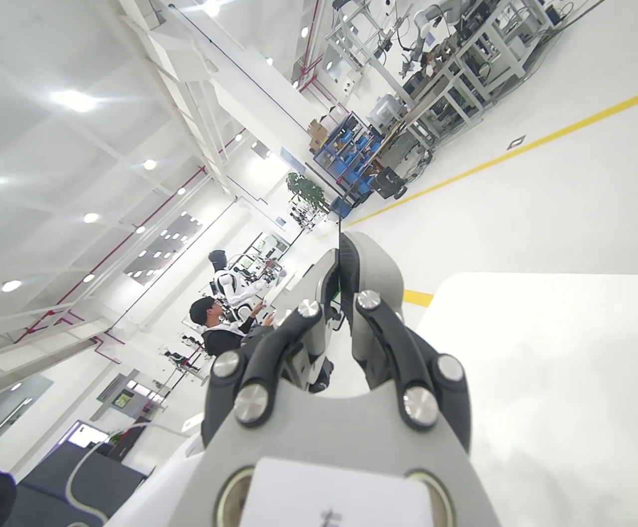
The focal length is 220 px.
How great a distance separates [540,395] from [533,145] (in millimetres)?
2197

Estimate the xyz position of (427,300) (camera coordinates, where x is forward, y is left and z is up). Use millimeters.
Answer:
(1538, -624, -372)

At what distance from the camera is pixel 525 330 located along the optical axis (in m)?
0.323

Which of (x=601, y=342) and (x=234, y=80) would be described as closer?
(x=601, y=342)

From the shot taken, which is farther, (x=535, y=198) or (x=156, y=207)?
(x=156, y=207)

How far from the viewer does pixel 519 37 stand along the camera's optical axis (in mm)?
2837

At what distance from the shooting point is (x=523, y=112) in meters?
2.211

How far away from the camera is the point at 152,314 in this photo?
18.421 feet

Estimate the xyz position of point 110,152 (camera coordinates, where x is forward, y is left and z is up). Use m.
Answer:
(4.106, 4.204, 1.737)

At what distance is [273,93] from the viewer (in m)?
4.110

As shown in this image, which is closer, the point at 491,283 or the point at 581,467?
the point at 581,467

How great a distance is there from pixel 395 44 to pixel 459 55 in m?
1.269

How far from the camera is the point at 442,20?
288.4cm

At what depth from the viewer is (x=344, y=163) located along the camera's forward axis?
181.36 inches

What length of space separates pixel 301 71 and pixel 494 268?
280.83 inches

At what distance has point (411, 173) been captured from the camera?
12.181 feet

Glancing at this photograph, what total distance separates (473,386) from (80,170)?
602.5 centimetres
